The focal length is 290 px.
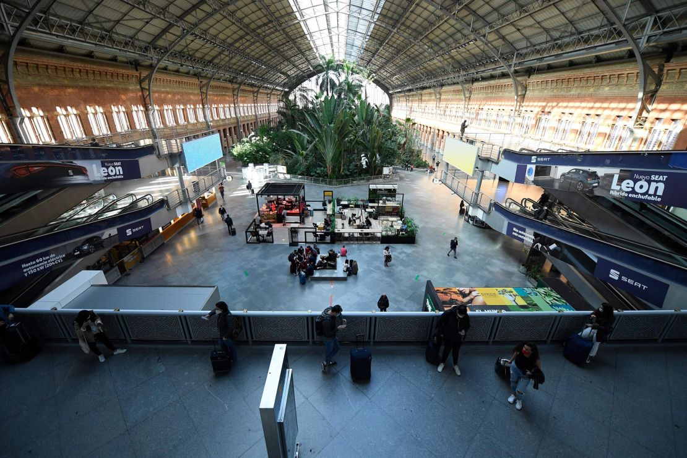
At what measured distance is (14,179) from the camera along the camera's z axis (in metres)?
8.44

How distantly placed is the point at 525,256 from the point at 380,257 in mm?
7661

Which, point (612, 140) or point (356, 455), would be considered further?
point (612, 140)

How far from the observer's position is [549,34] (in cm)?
1792

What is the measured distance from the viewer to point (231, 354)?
475 centimetres

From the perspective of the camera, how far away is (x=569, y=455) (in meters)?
3.71

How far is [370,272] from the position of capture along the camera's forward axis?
13469 millimetres

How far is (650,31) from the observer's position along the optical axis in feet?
40.1

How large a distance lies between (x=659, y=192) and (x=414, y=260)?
8.78 meters

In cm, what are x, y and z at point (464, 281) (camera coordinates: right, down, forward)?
(542, 234, 1293)

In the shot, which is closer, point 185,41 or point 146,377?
point 146,377

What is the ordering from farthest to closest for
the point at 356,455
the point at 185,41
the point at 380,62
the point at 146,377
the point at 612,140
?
the point at 380,62 → the point at 185,41 → the point at 612,140 → the point at 146,377 → the point at 356,455

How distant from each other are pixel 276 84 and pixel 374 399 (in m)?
66.9

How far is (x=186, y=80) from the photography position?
31453 millimetres

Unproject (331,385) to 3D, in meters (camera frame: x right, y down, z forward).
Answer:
(-0.19, 2.48, 4.58)

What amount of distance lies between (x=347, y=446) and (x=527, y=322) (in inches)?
144

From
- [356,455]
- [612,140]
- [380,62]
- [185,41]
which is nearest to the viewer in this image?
[356,455]

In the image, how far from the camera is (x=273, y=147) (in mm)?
34719

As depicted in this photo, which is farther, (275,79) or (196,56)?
(275,79)

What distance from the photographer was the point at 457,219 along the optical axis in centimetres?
2006

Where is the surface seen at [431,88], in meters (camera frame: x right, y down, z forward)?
(14.94, -23.92, 49.25)

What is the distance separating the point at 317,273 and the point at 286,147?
25.5m

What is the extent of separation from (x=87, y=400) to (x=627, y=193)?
13929mm
